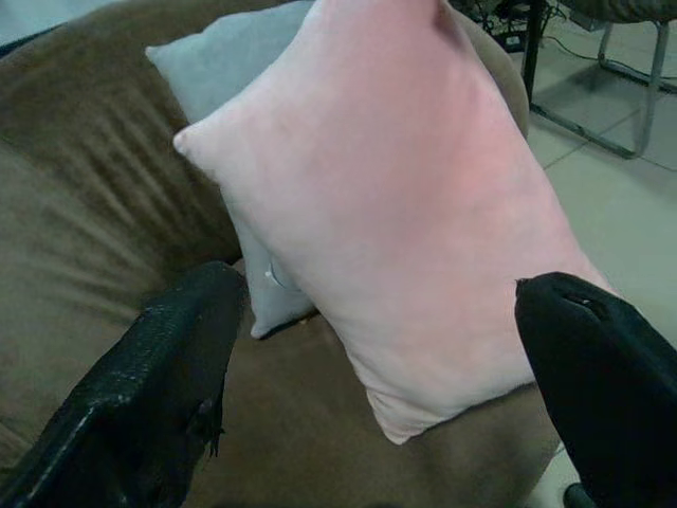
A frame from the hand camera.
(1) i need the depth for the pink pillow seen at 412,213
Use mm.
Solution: The pink pillow seen at 412,213 sits about 366 millimetres away.
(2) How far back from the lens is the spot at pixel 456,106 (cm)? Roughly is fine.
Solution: Somewhere near 34 centimetres.
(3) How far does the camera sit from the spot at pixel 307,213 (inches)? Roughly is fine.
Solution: Roughly 15 inches from the viewpoint.
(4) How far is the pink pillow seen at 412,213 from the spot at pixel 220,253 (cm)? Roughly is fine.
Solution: Roughly 43 centimetres.
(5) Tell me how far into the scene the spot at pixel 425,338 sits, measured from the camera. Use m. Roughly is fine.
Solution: About 0.40 metres.
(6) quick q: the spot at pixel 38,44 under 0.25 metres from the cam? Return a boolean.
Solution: False
